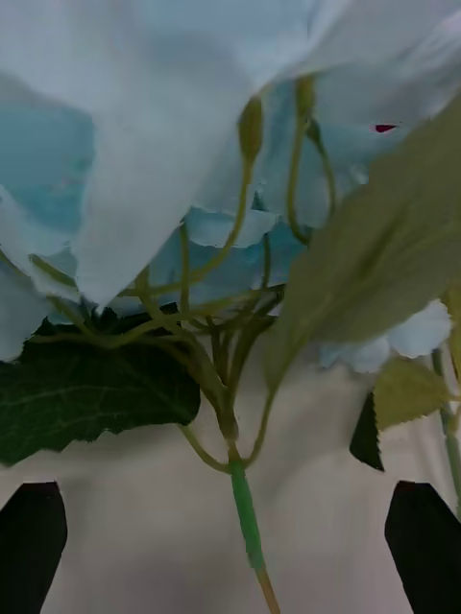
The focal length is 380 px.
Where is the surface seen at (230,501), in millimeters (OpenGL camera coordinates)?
(1, -73, -141)

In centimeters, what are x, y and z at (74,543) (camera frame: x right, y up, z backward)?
(-5.0, -7.7, -12.1)

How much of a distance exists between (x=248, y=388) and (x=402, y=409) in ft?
0.255

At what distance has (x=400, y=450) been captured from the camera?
0.562 ft

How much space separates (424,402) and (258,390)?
84 mm

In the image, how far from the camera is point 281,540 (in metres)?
0.146

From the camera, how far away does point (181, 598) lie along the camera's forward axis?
131 millimetres

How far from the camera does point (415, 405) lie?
174 millimetres

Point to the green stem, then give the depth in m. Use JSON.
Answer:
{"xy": [245, 508], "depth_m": 0.137}

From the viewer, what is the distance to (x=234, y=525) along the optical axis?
140 mm

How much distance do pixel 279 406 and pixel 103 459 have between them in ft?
0.225

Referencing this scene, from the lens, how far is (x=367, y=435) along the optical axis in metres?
0.163

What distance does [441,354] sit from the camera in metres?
0.185

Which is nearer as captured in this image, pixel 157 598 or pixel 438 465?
pixel 157 598

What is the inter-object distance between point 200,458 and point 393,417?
0.091 m

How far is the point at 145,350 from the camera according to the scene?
13.2 centimetres

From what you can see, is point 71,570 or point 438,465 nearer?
point 71,570
